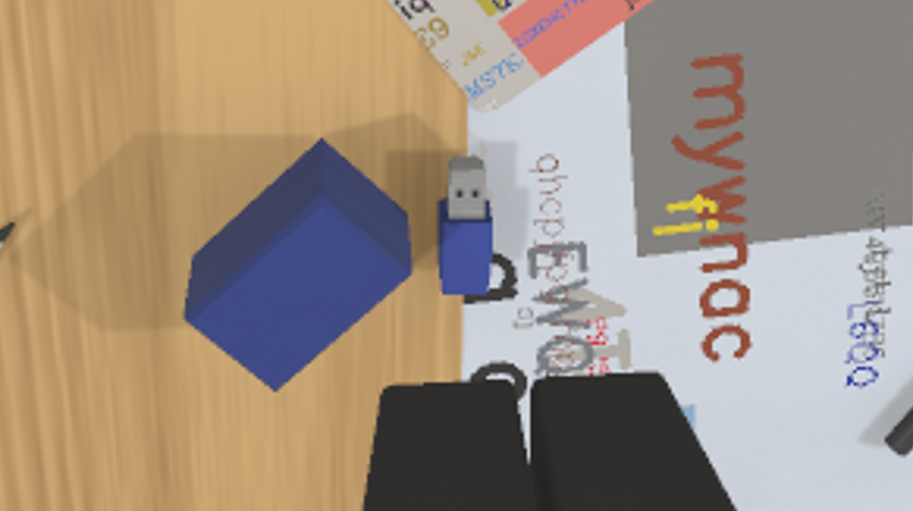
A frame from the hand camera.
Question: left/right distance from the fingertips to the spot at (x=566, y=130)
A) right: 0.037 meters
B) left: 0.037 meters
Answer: A

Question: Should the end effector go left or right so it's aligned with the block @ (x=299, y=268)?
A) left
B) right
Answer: A

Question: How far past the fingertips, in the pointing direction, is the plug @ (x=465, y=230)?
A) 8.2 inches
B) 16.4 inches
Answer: A

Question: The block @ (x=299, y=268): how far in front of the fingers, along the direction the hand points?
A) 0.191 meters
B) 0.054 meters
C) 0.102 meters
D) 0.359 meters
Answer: A

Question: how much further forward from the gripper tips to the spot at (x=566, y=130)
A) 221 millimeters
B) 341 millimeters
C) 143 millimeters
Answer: A

